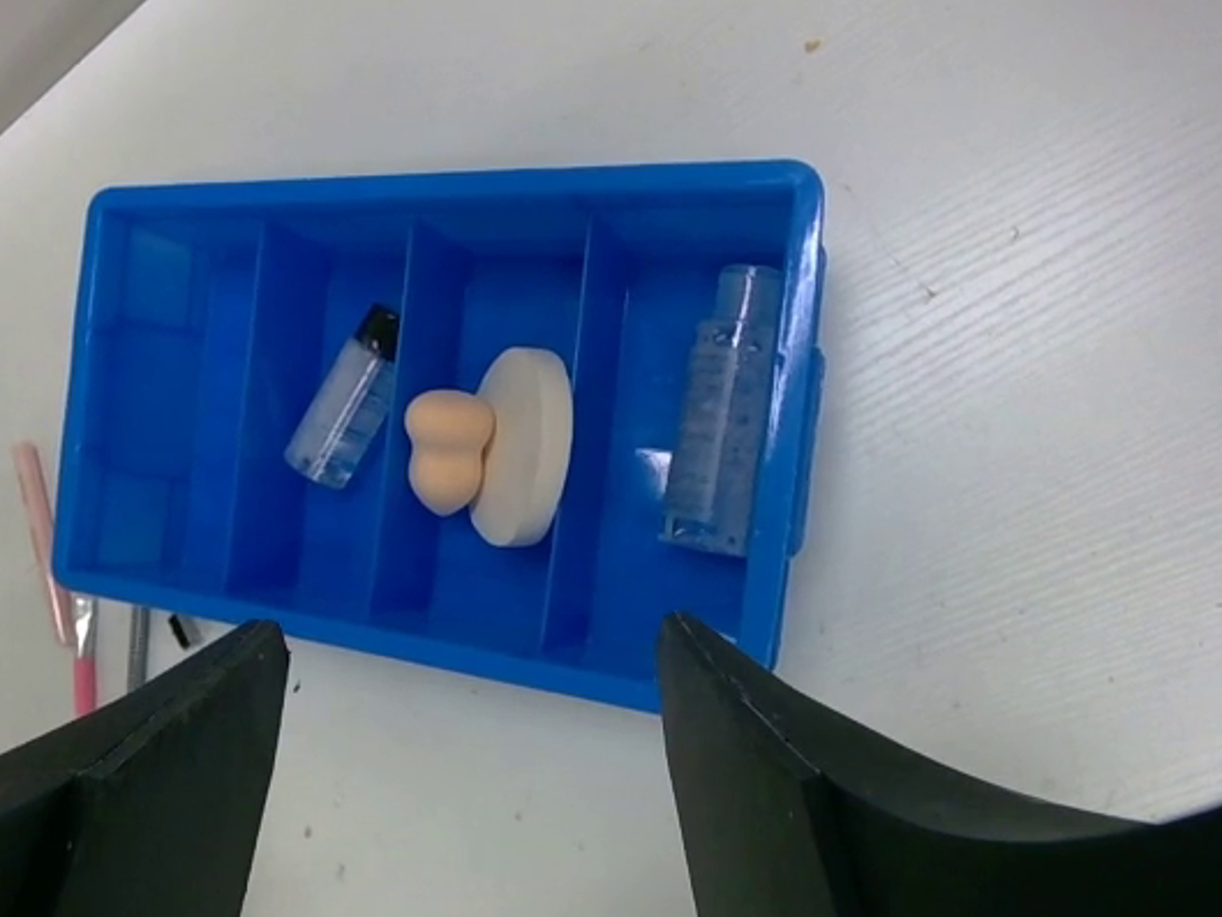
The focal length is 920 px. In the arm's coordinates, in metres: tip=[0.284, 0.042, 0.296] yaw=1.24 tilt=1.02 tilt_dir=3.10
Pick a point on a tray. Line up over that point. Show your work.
Tray: pixel (222, 301)
Going straight down, the gripper lands at: (755, 601)
Offset right in the image ≈ -0.283 m
Offset up in the image ≈ 0.169 m
Image right, in the arm's axes = (cos(yaw), sin(yaw)) = (cos(1.24), sin(1.24)) = (0.325, 0.946)
Image up, in the arm's axes = (-sin(yaw), cos(yaw)) = (-0.946, 0.325)
Move = offset right * image right + offset up * image up = -0.283 * (0.325, 0.946) + 0.169 * (-0.946, 0.325) = (-0.252, -0.213) m
Goal = tip + move = (0.284, 0.042) + (-0.252, -0.213) = (0.032, -0.171) m
Distance to move = sqrt((-0.252)^2 + (-0.213)^2) = 0.330 m
Already lined up (within 0.02 m)? 0.330 >= 0.02, so no
